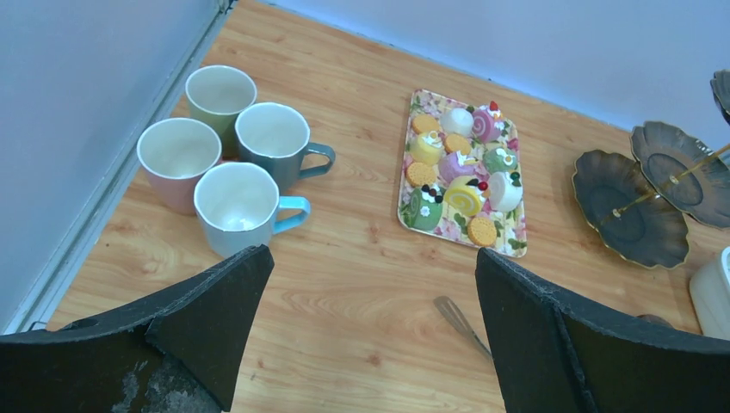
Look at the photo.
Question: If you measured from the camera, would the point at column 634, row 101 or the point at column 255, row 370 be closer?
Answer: The point at column 255, row 370.

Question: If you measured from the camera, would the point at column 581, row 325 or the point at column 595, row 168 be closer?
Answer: The point at column 581, row 325.

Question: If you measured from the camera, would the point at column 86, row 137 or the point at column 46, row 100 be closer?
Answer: The point at column 46, row 100.

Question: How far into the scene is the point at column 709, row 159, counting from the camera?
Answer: 57.3 cm.

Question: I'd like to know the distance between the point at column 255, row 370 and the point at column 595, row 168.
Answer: 67.6 cm.

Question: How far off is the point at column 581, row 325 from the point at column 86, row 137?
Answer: 53.9 cm.

